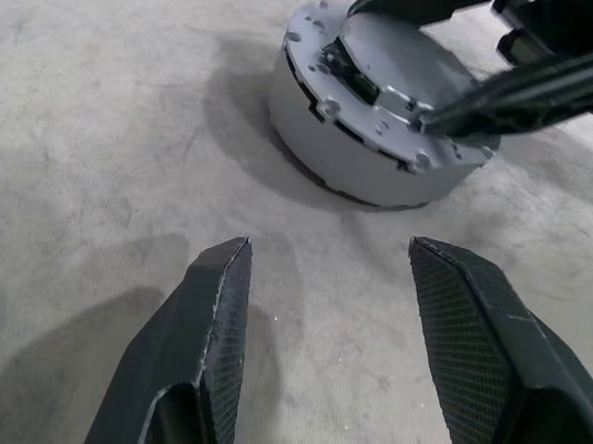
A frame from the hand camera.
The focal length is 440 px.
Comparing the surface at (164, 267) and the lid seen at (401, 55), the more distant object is the lid seen at (401, 55).
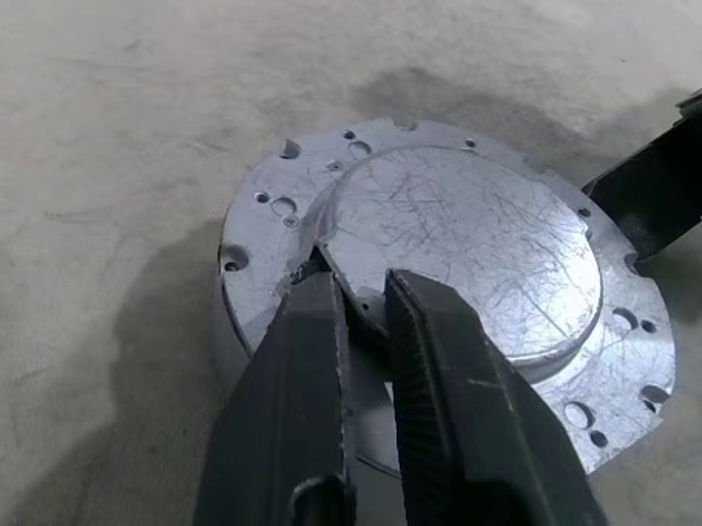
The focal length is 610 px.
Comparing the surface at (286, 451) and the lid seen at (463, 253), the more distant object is the lid seen at (463, 253).
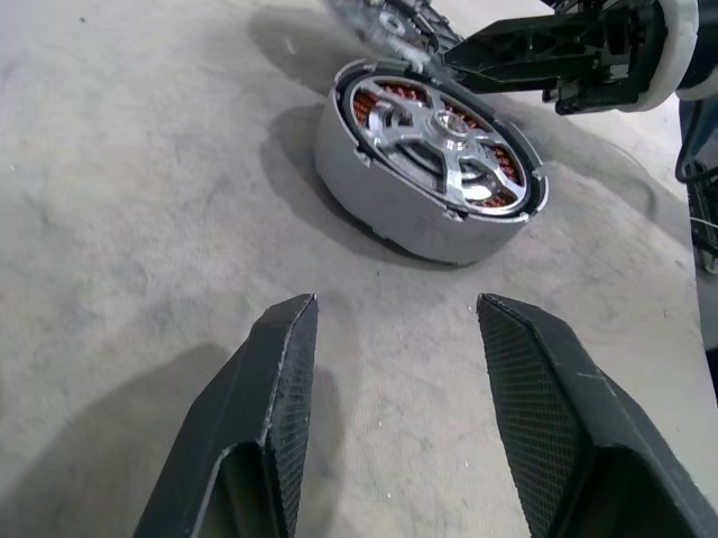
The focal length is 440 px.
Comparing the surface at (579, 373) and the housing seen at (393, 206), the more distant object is the housing seen at (393, 206).
